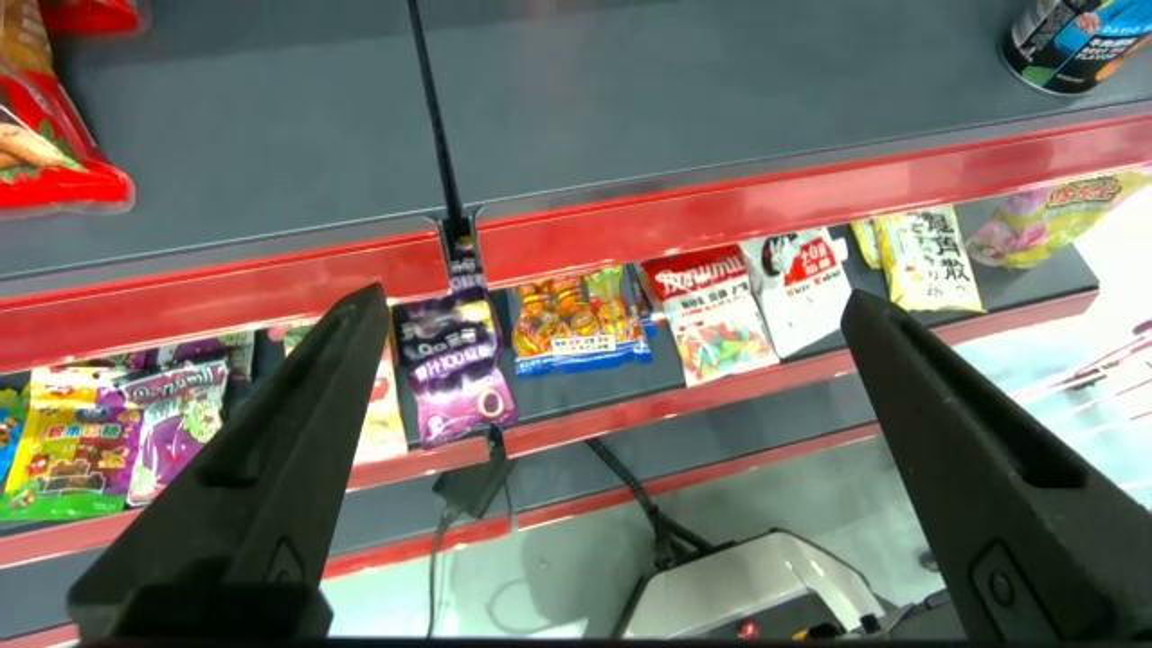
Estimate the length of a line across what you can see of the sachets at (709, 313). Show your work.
True size ≈ 11.0 cm
Edges: (670, 326), (752, 300)
Size in pixels = √((752 − 670)² + (326 − 300)²) = 86 px
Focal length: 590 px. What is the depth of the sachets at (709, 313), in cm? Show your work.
Depth = focal length × true size / size in pixels = 590 × 11.0 / 86 = 75.5 cm
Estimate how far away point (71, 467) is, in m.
0.626
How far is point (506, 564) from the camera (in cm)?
106.0
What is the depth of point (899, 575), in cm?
116.7
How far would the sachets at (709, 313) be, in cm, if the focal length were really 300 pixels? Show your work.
Depth = focal length × true size / size in pixels = 300 × 11.0 / 86 = 38.4 cm
